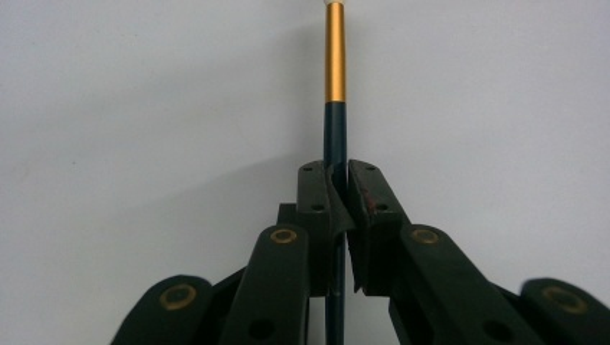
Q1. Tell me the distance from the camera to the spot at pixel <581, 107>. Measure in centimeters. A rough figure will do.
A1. 14

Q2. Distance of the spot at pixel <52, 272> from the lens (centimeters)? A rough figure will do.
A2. 12

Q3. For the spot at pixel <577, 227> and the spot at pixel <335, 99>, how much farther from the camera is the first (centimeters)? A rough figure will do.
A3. 4

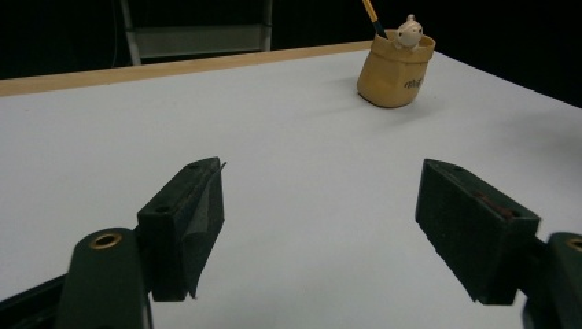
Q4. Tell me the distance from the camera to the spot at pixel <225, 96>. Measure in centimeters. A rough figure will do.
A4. 36

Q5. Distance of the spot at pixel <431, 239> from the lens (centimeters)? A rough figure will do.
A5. 9

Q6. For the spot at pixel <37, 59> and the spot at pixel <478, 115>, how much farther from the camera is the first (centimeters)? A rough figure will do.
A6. 96

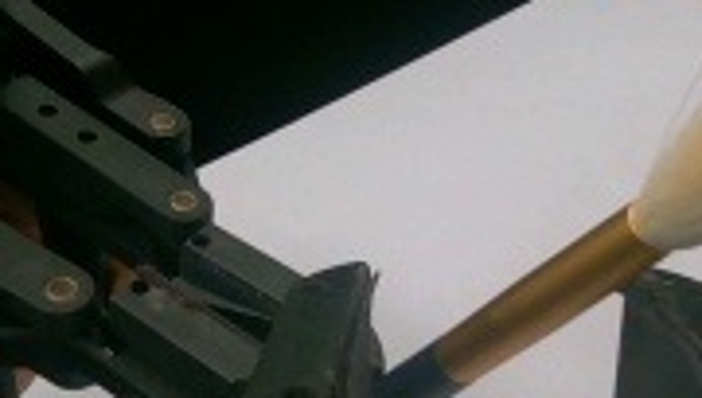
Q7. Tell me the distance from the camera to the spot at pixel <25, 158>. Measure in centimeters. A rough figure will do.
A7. 16

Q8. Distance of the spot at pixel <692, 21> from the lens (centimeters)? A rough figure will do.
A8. 51

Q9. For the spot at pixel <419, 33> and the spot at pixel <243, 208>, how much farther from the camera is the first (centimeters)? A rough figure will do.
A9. 83

